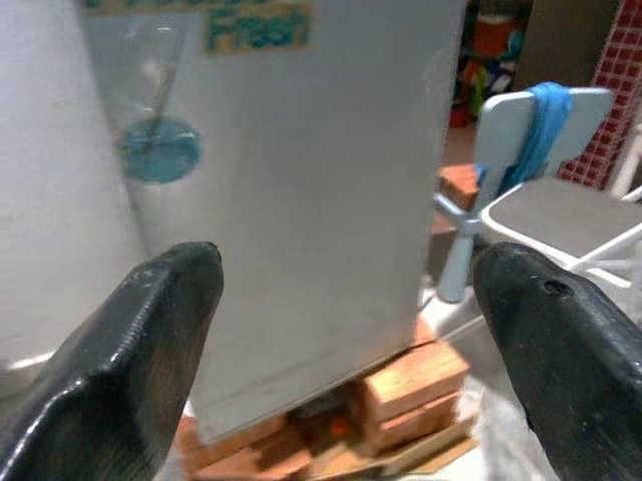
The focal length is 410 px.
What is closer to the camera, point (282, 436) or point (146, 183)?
point (146, 183)

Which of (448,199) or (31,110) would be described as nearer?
(31,110)

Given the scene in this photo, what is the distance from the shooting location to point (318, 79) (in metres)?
0.456

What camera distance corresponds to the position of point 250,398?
675mm

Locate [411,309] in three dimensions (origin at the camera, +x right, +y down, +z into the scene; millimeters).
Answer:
(173, 135, 805)

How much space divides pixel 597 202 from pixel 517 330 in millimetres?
1065

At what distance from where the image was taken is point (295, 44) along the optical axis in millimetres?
421

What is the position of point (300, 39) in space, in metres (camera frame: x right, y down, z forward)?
(-0.023, -0.206, 0.421)

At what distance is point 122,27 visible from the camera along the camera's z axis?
1.127 feet

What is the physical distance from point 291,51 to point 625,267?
0.676 meters

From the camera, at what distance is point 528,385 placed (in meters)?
0.080

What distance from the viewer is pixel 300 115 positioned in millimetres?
466

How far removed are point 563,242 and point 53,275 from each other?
1096mm

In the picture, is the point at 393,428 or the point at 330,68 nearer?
the point at 330,68

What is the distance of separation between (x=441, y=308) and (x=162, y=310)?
4.126 ft

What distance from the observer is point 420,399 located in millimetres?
830

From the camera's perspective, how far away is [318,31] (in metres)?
0.427

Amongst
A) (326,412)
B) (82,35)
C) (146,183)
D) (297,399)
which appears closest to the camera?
(82,35)

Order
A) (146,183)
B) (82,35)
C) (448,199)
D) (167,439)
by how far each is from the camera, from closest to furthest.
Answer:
(167,439) < (82,35) < (146,183) < (448,199)

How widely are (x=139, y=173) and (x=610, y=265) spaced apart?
0.774 metres

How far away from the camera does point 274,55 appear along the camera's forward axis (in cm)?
41.6

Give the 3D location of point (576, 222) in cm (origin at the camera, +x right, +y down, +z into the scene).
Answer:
(54.8, -3.7, 88.4)
